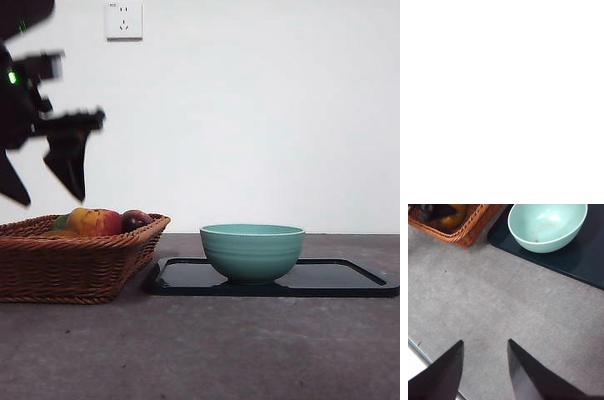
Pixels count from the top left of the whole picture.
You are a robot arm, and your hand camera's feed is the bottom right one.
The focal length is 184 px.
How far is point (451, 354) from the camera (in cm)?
9.9
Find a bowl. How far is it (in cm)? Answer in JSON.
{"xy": [546, 225], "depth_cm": 34.8}
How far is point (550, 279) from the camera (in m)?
0.310
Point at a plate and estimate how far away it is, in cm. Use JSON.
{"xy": [596, 257], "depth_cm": 29.5}
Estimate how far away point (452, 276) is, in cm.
38.5
